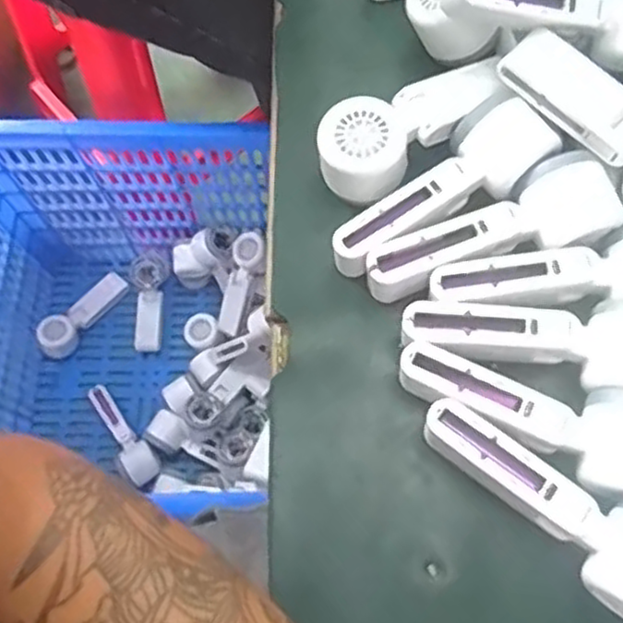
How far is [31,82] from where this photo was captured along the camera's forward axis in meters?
1.194

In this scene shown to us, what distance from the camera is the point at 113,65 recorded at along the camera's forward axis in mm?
910

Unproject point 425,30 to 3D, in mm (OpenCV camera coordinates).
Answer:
(81, -198, 488)

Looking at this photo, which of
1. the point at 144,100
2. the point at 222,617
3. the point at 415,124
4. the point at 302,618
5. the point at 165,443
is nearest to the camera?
the point at 222,617

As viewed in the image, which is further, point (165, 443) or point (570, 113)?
point (165, 443)

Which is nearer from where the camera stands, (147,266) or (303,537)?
(303,537)

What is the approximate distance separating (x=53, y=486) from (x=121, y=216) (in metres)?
0.837

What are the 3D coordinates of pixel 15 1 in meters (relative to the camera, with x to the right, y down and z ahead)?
(-0.482, -0.506, 1.139)

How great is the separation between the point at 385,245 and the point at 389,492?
148mm

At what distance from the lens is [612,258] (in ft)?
1.447

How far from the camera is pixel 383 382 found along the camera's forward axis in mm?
459

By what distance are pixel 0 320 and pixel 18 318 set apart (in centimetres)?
6.7

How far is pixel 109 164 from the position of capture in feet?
3.263

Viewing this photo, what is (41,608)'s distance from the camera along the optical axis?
334 millimetres

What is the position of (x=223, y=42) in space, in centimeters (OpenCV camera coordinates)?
(-9.5, -29.2, 75.8)

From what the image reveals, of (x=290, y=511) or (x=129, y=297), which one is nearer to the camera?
(x=290, y=511)

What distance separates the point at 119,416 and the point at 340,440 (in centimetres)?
78.4

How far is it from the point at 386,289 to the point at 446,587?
0.568 feet

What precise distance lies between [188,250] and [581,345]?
83.1 centimetres

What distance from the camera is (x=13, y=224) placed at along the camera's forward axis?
1.086 meters

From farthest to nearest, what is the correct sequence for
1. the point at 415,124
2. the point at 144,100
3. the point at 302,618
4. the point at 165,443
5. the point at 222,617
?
the point at 165,443
the point at 144,100
the point at 415,124
the point at 302,618
the point at 222,617

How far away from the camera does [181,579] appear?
34.3 cm

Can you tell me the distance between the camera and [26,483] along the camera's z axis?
0.342 m
